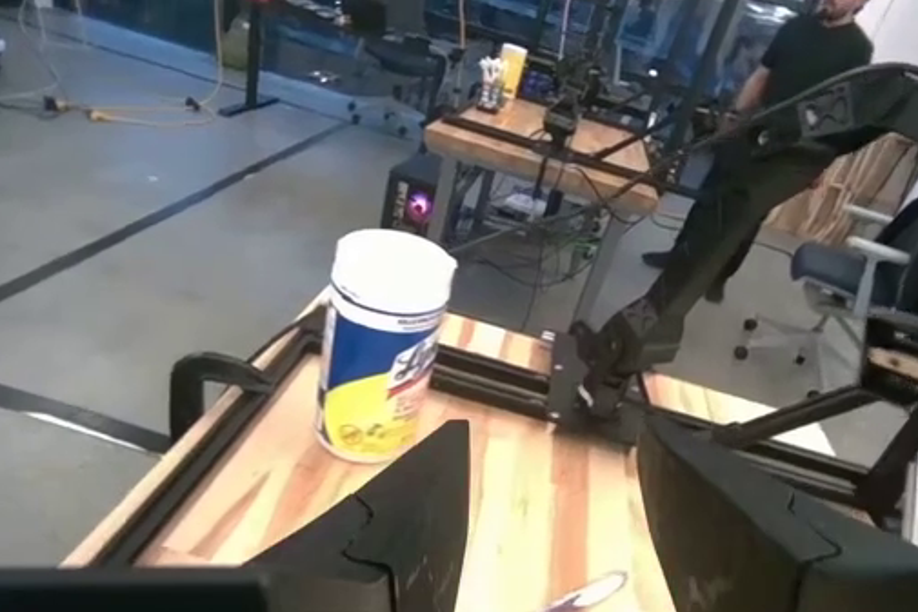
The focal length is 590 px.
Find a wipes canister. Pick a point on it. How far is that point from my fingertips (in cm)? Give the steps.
Where the fingertips would meet: at (561, 430), depth ≈ 11.0 cm
Wipes canister: at (386, 345), depth ≈ 51.6 cm
Forward = object depth - fingertip depth = 51.6 - 11.0 = 40.6 cm
Right of the fingertips ≈ -11.6 cm
Down from the fingertips ≈ -0.3 cm
Distance = √(forward² + right² + down²) = √(40.6² + (-11.6)² + (-0.3)²) = 42.2 cm
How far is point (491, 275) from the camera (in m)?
2.842
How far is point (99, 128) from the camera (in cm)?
333.0
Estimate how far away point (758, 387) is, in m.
2.706
